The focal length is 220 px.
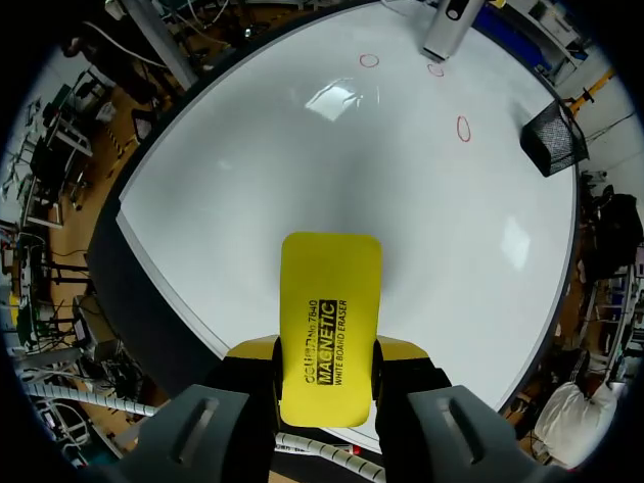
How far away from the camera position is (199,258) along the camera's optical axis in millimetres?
183

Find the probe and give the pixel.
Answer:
(445,31)

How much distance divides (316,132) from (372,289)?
168 millimetres

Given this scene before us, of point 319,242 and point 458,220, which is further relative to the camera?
point 458,220

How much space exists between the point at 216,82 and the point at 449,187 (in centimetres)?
33.1

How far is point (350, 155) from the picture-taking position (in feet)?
0.62

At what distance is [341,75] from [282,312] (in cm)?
26.8

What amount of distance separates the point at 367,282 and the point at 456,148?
20.0cm

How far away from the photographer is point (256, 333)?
6.75 inches

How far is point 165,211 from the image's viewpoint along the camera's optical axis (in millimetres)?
192

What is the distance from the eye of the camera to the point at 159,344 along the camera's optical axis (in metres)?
0.17

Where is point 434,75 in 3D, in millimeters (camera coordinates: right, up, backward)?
(159, 240, -207)

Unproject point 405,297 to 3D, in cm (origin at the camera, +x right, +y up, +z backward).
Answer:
(7.1, -4.8, -17.1)

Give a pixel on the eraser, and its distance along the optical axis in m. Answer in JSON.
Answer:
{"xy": [327, 323], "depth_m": 0.091}

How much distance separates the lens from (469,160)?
0.19 metres

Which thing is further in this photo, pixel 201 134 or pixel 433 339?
pixel 201 134

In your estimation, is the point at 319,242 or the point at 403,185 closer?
the point at 319,242

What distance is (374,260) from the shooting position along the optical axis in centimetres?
9.7

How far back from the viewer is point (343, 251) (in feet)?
0.32
